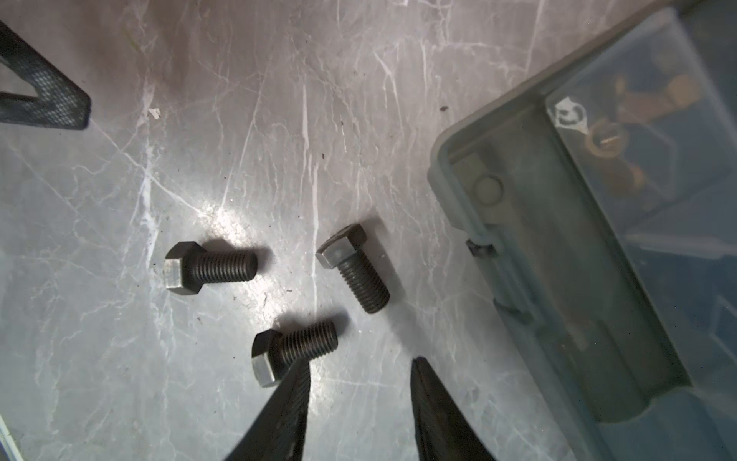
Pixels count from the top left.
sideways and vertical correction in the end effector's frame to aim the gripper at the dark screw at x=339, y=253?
Left by 0.8 cm and up by 2.3 cm.
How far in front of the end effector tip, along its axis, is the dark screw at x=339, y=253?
3.8 cm.
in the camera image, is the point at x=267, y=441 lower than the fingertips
Yes.
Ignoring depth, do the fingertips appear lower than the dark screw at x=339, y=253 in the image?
Yes.
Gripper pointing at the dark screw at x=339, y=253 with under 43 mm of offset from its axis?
Yes.
